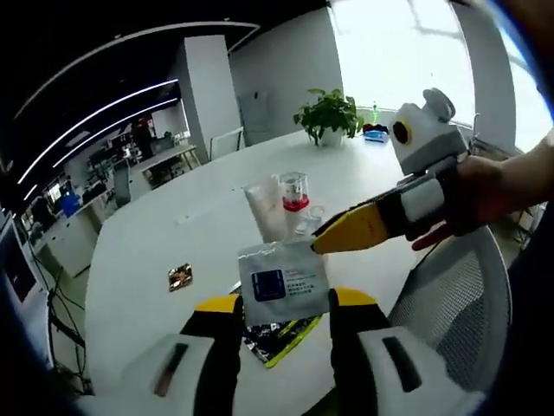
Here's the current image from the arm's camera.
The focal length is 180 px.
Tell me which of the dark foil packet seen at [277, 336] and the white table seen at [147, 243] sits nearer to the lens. the dark foil packet
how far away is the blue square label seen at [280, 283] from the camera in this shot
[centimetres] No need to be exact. 12 centimetres
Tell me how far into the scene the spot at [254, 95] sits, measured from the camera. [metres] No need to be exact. 3.04 metres
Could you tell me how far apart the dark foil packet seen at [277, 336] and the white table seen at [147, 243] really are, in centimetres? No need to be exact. 50 centimetres
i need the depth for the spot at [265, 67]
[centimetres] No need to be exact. 255 centimetres
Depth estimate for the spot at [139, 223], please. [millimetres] 591 millimetres
